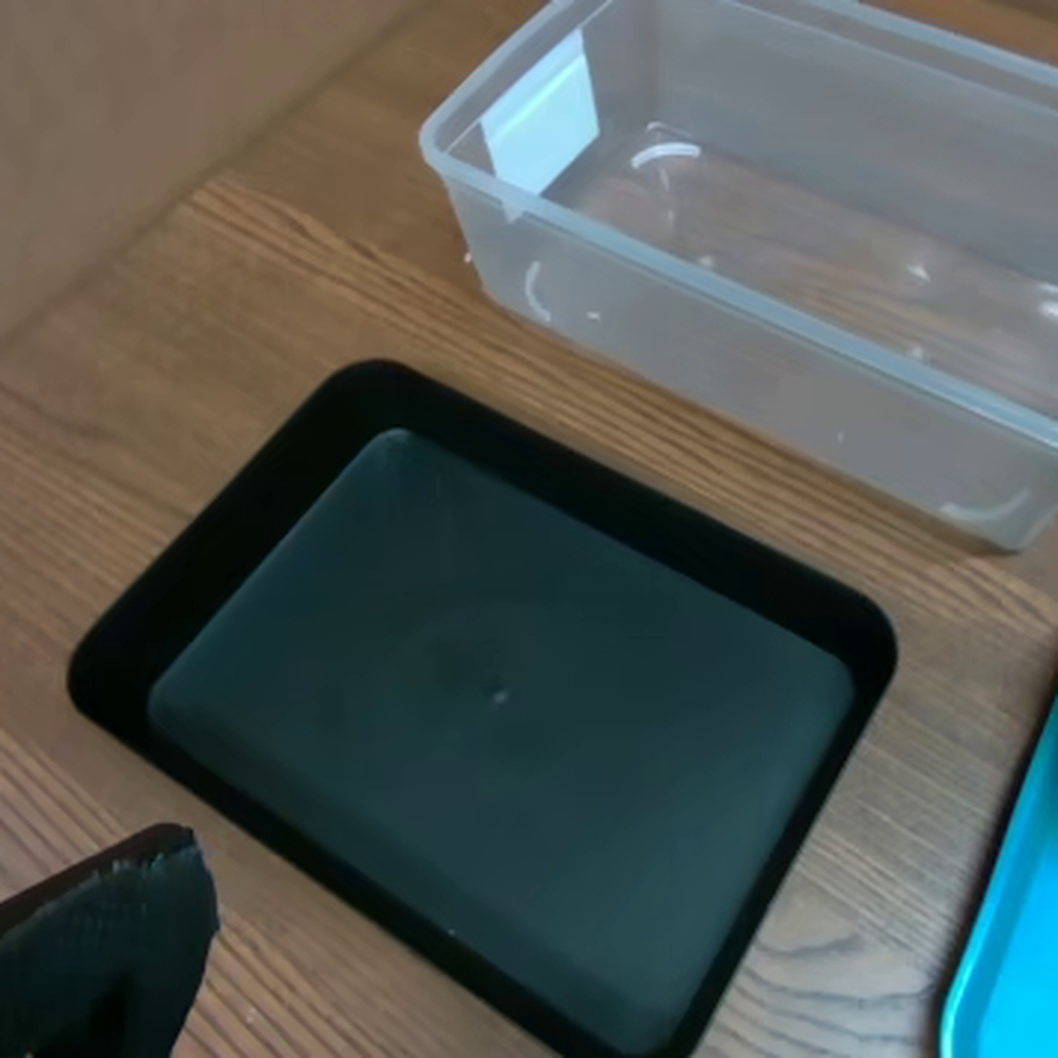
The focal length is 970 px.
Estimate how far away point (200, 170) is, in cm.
54.2
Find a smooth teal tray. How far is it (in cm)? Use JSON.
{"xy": [1041, 1011], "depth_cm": 32.6}
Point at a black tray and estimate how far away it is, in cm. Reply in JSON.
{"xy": [506, 687], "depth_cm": 39.1}
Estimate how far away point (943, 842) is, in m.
0.36
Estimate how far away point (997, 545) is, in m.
0.42
